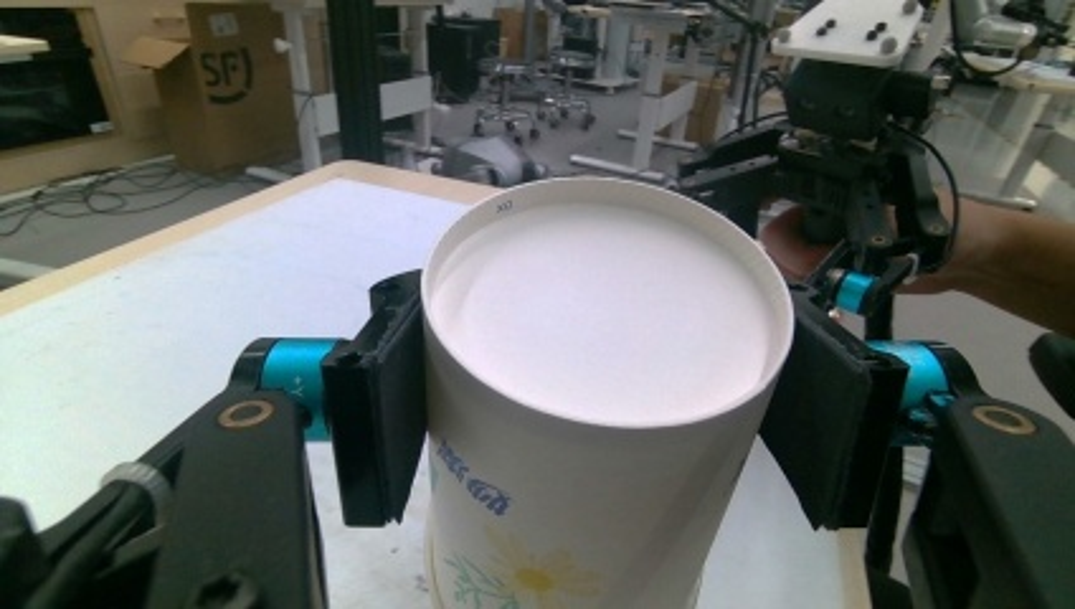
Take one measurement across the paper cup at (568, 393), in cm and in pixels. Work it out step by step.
True size ≈ 5.0 cm
Edge pixels: (429, 393), (769, 393)
Size in pixels = 769 - 429 = 340 px
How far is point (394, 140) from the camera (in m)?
2.610
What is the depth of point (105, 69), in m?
2.209
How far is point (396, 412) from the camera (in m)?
0.082
